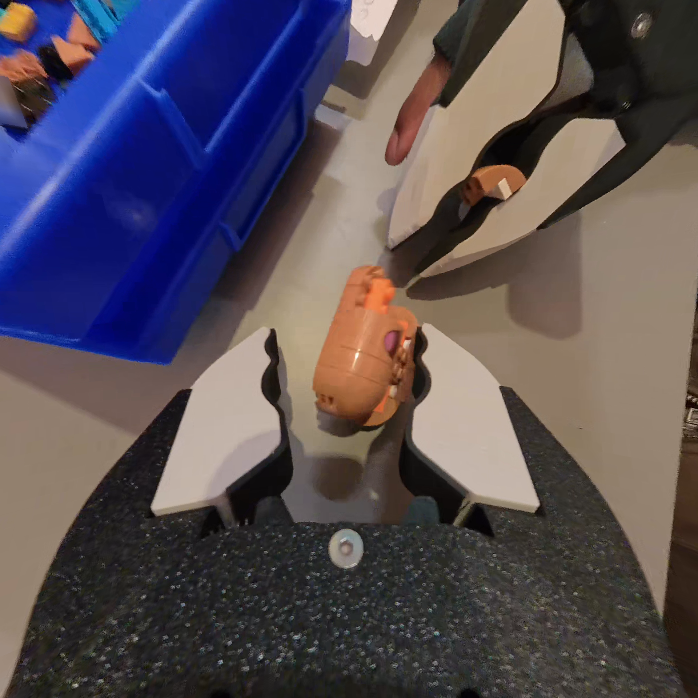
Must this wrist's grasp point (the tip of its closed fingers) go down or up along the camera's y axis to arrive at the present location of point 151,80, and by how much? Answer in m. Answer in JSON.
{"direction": "up", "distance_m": 0.055}

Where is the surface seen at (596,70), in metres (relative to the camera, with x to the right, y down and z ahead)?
(0.096, -0.108, 0.113)

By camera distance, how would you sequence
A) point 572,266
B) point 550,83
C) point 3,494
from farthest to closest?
point 572,266, point 3,494, point 550,83

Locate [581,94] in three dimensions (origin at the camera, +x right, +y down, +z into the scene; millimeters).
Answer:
(97, -106, 123)

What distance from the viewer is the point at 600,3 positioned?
0.095 m

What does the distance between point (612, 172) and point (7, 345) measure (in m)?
0.294

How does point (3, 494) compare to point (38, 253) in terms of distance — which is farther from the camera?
point (3, 494)

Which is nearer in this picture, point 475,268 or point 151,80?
point 151,80

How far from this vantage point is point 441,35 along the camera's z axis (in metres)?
0.118

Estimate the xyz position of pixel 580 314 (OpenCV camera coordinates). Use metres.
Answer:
(0.144, -0.022, 0.182)

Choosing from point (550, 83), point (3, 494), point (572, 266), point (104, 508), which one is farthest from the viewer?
point (572, 266)

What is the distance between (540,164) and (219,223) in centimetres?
13.4

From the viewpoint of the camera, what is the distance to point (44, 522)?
0.442 ft

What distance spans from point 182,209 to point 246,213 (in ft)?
0.107

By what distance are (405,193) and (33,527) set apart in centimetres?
22.6

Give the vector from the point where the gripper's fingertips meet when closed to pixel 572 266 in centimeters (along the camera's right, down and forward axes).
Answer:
(14.5, -4.4, 4.5)

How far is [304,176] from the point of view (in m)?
0.184

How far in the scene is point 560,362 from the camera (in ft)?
0.573

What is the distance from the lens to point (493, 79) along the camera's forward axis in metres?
0.104

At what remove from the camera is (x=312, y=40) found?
0.140m

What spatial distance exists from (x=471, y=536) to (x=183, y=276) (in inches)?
4.84

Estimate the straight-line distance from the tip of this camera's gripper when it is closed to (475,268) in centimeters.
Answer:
9.7

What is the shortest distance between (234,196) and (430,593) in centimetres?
14.3

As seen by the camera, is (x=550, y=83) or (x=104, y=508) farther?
(x=550, y=83)

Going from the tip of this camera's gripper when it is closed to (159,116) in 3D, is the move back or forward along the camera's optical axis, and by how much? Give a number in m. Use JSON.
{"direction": "back", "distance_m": 0.070}

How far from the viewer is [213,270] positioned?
132 mm

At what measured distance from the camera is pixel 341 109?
19.7 centimetres
